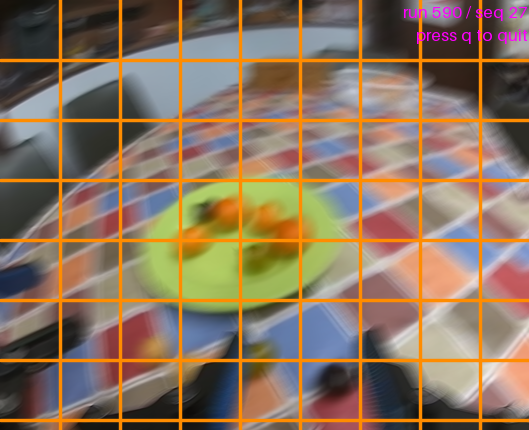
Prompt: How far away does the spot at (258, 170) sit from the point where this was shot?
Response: approx. 48.1 cm

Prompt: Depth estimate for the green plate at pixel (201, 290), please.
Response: approx. 27.3 cm

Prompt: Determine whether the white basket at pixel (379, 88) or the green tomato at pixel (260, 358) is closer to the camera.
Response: the green tomato

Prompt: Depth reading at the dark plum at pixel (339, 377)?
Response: approx. 18.3 cm

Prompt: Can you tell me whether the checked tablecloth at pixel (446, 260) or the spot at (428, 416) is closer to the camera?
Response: the spot at (428, 416)

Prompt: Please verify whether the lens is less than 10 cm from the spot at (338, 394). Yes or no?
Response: no

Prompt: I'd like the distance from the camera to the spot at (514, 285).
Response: approx. 23.9 cm

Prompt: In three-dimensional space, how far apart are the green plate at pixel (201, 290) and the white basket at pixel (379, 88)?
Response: approx. 69.0 cm

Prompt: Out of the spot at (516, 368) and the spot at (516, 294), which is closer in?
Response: the spot at (516, 368)

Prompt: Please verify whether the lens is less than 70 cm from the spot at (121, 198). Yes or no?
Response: yes

